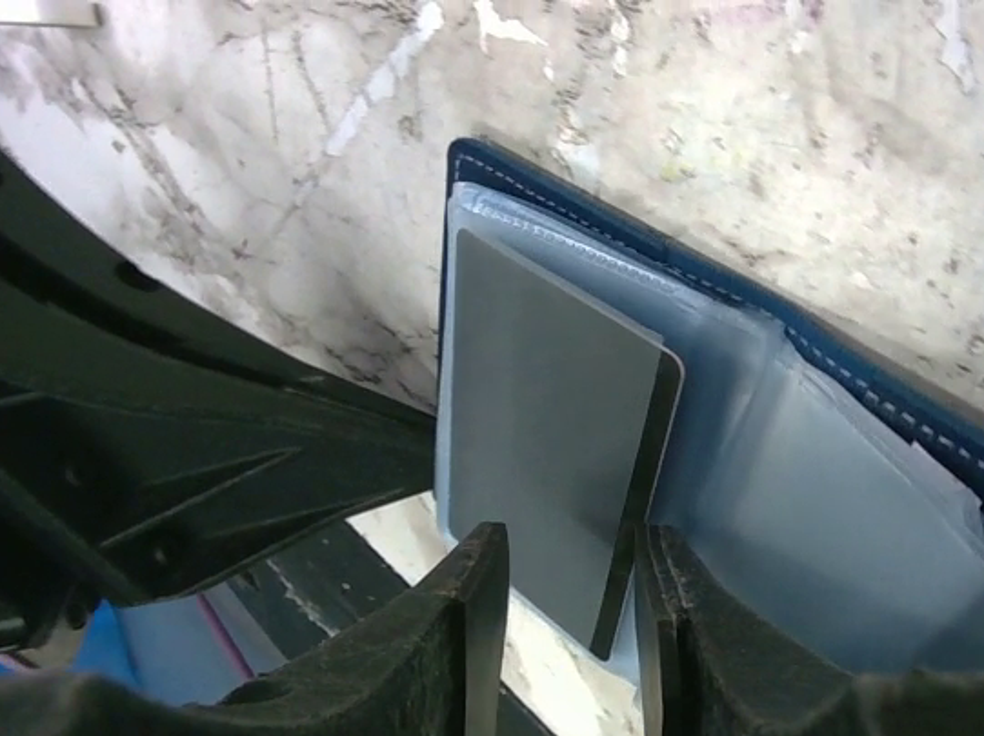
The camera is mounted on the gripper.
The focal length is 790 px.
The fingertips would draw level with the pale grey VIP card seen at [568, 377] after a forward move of 2 centimeters.
